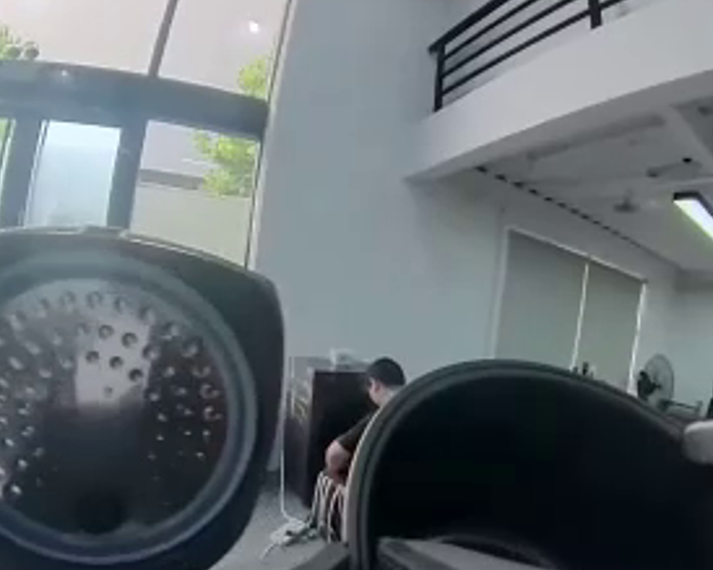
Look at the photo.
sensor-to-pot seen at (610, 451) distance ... 0.19 meters
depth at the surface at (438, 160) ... 2.87 meters
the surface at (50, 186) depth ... 2.36 meters
